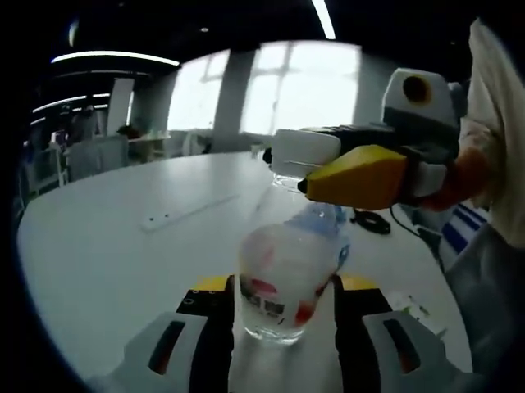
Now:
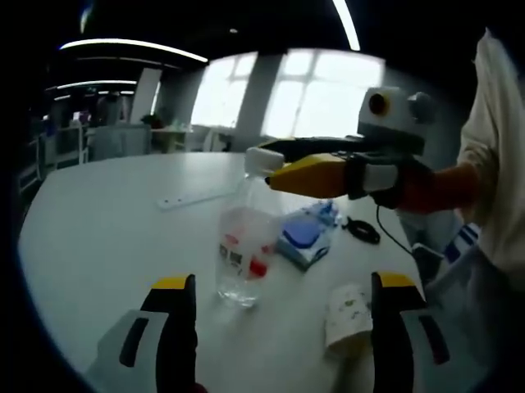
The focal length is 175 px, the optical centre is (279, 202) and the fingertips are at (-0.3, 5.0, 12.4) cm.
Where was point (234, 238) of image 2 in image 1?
[269, 286]
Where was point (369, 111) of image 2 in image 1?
[405, 98]
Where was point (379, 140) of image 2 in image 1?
[419, 131]
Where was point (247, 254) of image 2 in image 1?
[291, 302]
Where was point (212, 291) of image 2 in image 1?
[240, 329]
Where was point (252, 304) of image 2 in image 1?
[296, 339]
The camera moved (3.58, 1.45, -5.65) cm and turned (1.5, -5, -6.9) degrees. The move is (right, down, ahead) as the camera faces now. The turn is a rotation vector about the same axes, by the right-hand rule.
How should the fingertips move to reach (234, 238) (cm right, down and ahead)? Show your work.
Match in image 1: (269, 286)
Lens distortion: small
Without the rotation = (269, 286) rotated by (-1.5, 5, 6.9) degrees = (274, 290)
Disparity in y = 290 - 238 = 52 px
Pixels from centre = 290 - 202 = 88 px
Depth = (focal length * move down - pixels from centre * move ahead) / disparity = (175 * 1.45 - 88 * (-5.65)) / 52 = (253.75 - (-497.2)) / 52 = 750.95 / 52 = 14.4 cm
Right of the camera: about -3.9 cm
Down from the camera: about 3.2 cm
From the fingertips = (right, down, depth) - fingertips = (-3.9, 3.2, 14.4) - (-0.3, 5.0, 12.4) = (-3.6, -1.8, 2.0) cm
If I closed now, would that point be between the fingertips? no
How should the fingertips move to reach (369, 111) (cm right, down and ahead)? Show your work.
Match in image 1: (405, 98)
Lens distortion: too large to triangulate
Depth by eye: about 15.1 cm
Right of the camera: about 9.7 cm
Down from the camera: about -9.7 cm
From the fingertips = (right, down, depth) - fingertips = (9.7, -9.7, 15.1) - (-0.3, 5.0, 12.4) = (10.0, -14.7, 2.7) cm
If I closed now, would that point be between the fingertips? no
